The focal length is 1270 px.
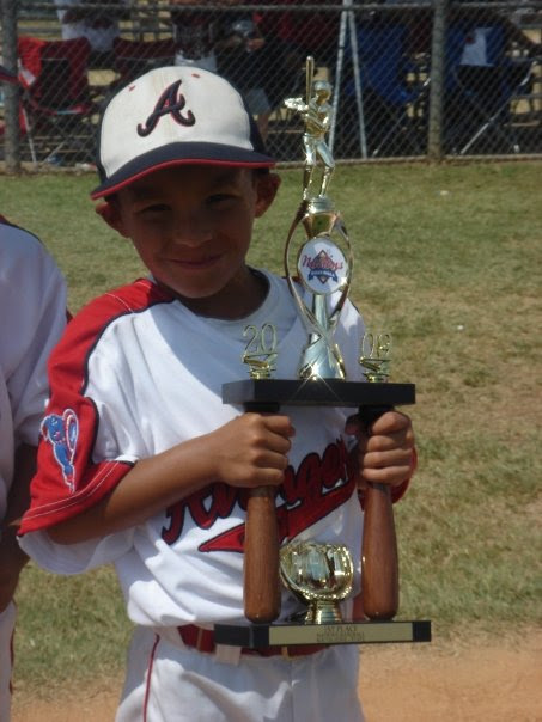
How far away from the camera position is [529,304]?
7.34m

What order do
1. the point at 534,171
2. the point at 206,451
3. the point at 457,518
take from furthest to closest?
the point at 534,171 → the point at 457,518 → the point at 206,451

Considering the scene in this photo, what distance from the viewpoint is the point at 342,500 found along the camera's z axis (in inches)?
80.7

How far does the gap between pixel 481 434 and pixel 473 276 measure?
7.63ft

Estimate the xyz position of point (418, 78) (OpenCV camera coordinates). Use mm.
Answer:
(1292, -2485, 11148)

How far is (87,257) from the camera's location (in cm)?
829

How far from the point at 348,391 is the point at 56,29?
12.0 meters

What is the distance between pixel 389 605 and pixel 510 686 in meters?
2.04

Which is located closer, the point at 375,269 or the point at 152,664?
the point at 152,664

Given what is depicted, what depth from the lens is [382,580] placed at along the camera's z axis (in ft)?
6.07

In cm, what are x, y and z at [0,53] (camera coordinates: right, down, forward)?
(-222, -253, 1041)

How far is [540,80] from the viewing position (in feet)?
39.2

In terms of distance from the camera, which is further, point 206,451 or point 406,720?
point 406,720

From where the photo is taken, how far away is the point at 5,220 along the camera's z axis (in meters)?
2.29

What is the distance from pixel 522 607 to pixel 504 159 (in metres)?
7.35

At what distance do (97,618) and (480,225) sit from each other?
18.3 feet

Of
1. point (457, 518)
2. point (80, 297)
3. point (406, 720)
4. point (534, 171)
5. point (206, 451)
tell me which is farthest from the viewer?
point (534, 171)

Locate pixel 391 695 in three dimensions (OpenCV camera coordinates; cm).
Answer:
(35, 98, 371)

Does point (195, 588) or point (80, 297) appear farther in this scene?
point (80, 297)

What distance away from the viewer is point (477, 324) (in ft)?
23.1

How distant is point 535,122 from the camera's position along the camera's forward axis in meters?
11.7

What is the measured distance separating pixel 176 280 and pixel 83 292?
221 inches

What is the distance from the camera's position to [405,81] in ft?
36.3
